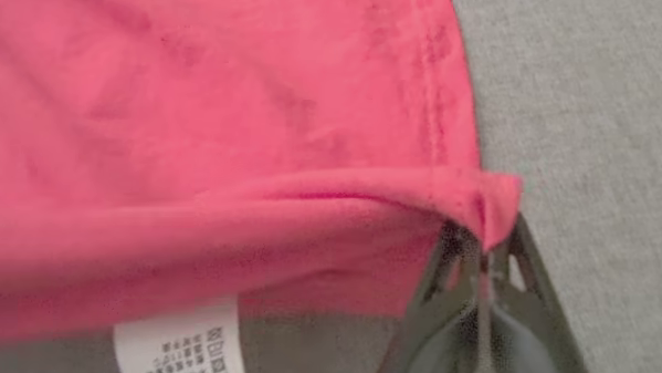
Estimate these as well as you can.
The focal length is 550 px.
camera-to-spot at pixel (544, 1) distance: 21.5 centimetres
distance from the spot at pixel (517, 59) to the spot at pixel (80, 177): 16.0 centimetres
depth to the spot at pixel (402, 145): 18.7 centimetres
